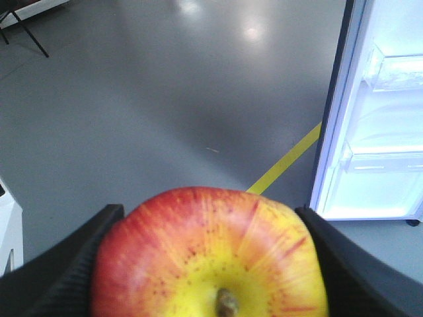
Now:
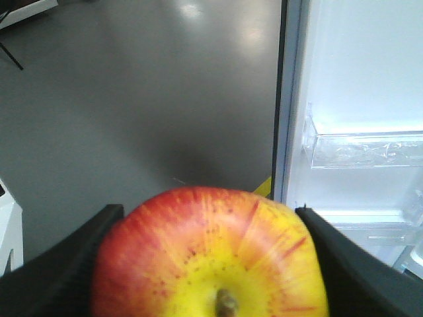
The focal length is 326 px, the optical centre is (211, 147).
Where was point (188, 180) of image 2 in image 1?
[222, 149]
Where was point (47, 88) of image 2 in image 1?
[76, 73]
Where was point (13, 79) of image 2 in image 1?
[41, 66]
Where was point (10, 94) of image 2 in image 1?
[40, 79]
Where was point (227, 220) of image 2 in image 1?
moved
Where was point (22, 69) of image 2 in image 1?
[48, 56]
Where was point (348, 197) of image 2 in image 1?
[390, 132]
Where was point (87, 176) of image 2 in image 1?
[126, 148]
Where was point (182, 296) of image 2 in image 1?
moved
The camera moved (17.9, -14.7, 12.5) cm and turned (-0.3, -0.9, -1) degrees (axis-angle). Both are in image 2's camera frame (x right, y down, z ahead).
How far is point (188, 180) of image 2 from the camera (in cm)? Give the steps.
Match in image 1: (222, 149)
Lens distortion: small
With the camera's turn undone = (222, 149) rotated by (0.3, 0.9, 1) degrees = (227, 148)
Shift in x = 227 − 188 = 39 px
Pixels from centre = 227 − 211 = 16 px
Depth = (focal length × move right − pixels from centre × move ahead) ÷ shift = (326 × 17.9 − 16 × 12.5) ÷ 39 = (5835.4 − 200) ÷ 39 = 5635.4 ÷ 39 = 144.5 cm
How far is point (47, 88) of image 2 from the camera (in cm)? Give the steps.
Match in image 1: (76, 73)
Lens distortion: small
With the camera's turn undone = (76, 73) rotated by (0.3, 0.9, 1) degrees = (83, 69)
Shift in x = 83 − 47 = 36 px
Pixels from centre = 83 − 211 = -128 px
Depth = (focal length × move right − pixels from centre × move ahead) ÷ shift = (326 × 17.9 − (-128) × 12.5) ÷ 36 = (5835.4 − (-1600)) ÷ 36 = 7435.4 ÷ 36 = 206.5 cm
